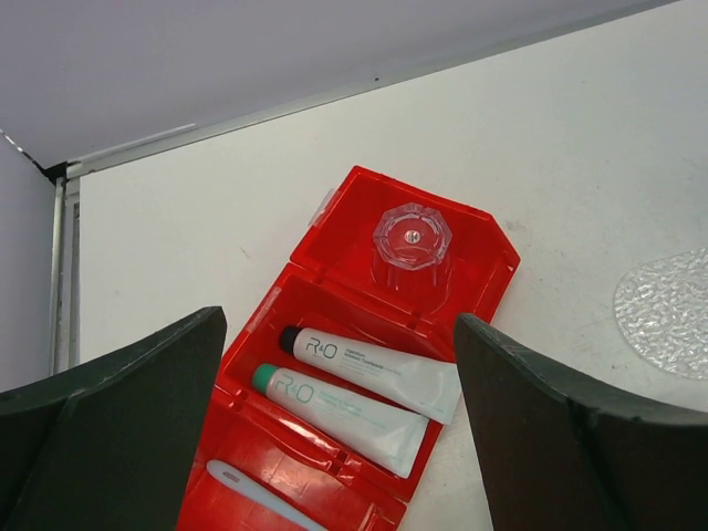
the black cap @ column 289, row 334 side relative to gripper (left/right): Left.
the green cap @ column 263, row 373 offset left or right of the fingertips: Left: 7.5 centimetres.
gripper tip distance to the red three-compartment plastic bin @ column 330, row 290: 21.7 centimetres.
